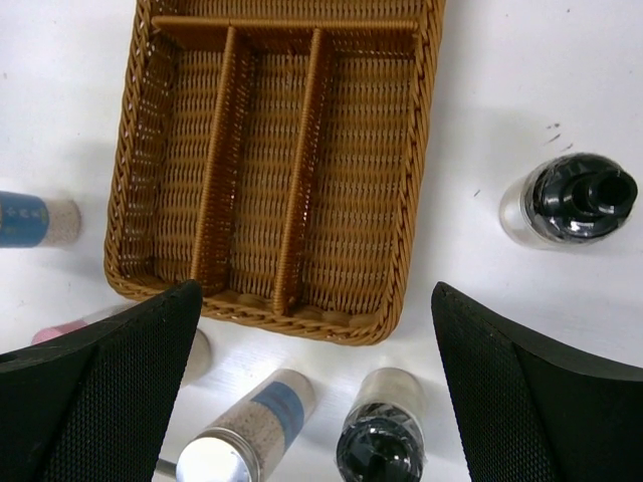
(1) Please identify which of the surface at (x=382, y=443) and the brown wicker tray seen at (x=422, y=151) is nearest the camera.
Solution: surface at (x=382, y=443)
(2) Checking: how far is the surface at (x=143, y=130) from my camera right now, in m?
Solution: 0.396
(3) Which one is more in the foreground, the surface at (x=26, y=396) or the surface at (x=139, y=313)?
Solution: surface at (x=26, y=396)
